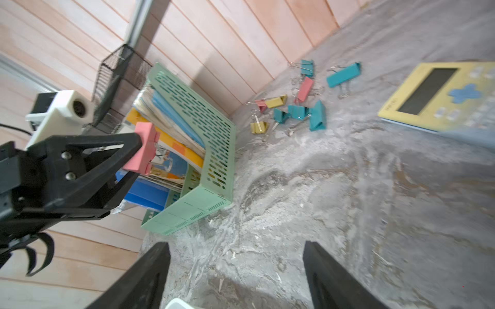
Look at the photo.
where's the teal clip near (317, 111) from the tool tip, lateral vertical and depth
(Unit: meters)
0.143m right, 0.009m up and 0.255m forward from the fingertips.
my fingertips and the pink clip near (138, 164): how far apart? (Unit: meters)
Around 0.142m to the pink clip near (138, 164).
